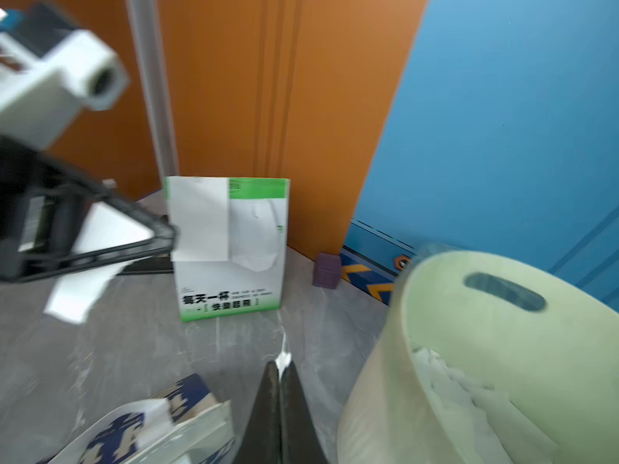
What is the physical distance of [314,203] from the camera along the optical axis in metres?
0.624

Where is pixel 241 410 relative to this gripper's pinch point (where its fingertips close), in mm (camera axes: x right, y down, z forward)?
(-101, 222, 322)

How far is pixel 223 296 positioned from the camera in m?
0.484

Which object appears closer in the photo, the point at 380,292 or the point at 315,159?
the point at 315,159

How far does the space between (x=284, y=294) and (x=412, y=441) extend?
41.7cm

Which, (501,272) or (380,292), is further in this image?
(380,292)

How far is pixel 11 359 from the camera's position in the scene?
15.12 inches

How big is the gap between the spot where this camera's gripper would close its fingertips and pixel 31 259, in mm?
140

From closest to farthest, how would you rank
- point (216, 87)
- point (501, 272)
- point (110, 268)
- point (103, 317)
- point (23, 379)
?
point (110, 268) < point (501, 272) < point (23, 379) < point (103, 317) < point (216, 87)

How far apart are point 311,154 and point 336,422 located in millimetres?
468

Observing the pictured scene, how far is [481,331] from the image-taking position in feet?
1.290

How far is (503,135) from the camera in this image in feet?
1.346

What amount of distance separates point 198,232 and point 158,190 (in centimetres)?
56.4

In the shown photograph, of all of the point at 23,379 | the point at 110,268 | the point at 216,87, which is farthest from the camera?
the point at 216,87

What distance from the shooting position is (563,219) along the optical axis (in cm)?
42.9

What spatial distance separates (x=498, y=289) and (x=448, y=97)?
26.5 cm

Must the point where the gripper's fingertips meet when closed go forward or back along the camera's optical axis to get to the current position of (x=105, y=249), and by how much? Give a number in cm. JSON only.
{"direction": "forward", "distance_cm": 4.4}

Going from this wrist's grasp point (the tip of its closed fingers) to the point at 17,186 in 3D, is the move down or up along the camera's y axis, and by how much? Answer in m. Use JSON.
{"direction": "up", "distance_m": 0.070}

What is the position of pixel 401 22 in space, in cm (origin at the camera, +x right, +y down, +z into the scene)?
(13.3, -28.7, 39.4)

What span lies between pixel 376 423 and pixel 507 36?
46.1 cm

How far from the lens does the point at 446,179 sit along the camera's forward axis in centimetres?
47.3

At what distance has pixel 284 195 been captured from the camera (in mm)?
440

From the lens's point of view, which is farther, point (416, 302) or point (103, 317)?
point (103, 317)

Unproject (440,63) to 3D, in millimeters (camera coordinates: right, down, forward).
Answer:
(189, -230, 400)

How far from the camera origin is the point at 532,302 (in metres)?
0.351

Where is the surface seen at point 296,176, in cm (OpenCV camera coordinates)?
(-3.3, -12.2, 61.0)

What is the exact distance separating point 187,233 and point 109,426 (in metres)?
0.238
